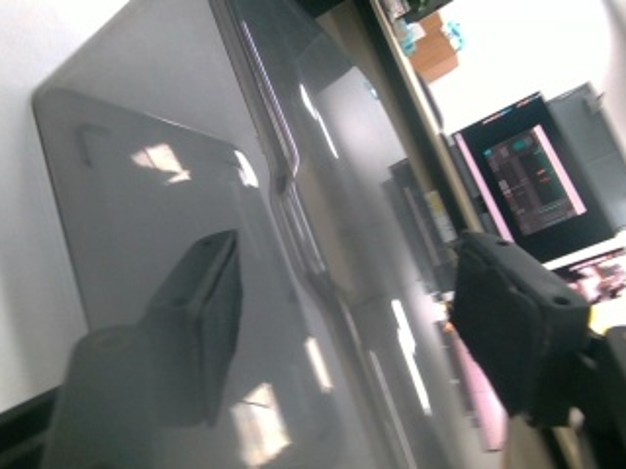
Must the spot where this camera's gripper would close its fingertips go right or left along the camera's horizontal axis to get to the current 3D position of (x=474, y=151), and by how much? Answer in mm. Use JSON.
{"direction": "right", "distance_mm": 630}

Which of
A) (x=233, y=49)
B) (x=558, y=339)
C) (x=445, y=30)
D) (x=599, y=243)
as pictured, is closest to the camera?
(x=558, y=339)

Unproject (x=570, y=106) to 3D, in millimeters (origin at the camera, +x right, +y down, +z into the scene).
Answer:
(2173, -1083, 3567)

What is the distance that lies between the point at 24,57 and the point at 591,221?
1.715 m

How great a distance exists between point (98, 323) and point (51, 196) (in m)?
0.054

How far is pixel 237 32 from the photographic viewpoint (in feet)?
0.361

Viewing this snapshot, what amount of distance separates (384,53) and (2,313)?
3.924ft

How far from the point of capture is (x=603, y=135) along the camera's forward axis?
347.7 centimetres

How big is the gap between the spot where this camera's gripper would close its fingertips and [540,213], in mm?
1678

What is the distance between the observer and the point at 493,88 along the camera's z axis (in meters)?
3.780

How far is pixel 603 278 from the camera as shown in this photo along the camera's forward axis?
4.790 feet

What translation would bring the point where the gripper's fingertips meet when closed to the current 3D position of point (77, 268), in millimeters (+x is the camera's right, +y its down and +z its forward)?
(-98, 7, 48)

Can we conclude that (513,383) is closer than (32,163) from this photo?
Yes

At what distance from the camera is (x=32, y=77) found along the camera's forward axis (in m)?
0.181

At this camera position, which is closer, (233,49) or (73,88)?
(233,49)

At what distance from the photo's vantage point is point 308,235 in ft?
0.318

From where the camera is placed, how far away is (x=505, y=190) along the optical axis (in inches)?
63.98

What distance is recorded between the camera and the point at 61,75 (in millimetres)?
168

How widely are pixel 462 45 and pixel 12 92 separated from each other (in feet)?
14.271

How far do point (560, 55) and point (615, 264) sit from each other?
2928mm

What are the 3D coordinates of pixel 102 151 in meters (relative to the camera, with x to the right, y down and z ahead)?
(-0.079, -0.031, 0.160)

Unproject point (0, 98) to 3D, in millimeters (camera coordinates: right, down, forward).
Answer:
(-122, -53, 164)

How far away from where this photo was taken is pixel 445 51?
3.509m

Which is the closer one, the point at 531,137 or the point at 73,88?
the point at 73,88

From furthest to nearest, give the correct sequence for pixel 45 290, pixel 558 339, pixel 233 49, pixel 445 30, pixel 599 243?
1. pixel 445 30
2. pixel 599 243
3. pixel 45 290
4. pixel 233 49
5. pixel 558 339

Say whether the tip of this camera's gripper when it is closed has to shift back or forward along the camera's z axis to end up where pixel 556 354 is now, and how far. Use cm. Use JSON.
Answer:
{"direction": "back", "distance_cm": 4.2}

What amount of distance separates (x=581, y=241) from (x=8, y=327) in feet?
5.656
